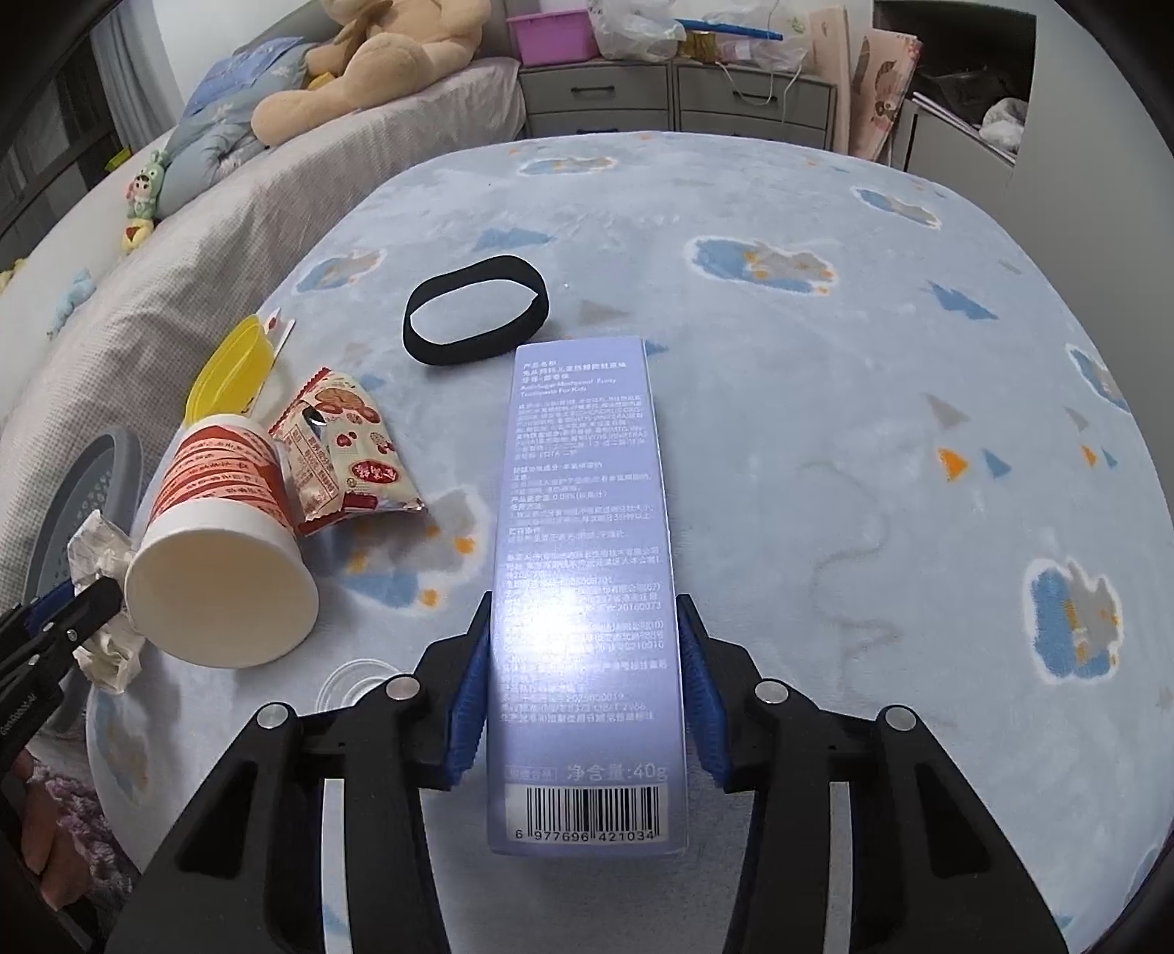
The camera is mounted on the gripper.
Query: Quick check: is the long lilac carton at <580, 514> narrow enough for fingers that open to 0.07 meters?
Result: Yes
Query: Is the snack wrapper sitting left or right of the long lilac carton at <580, 514> in the photo?
Result: Left
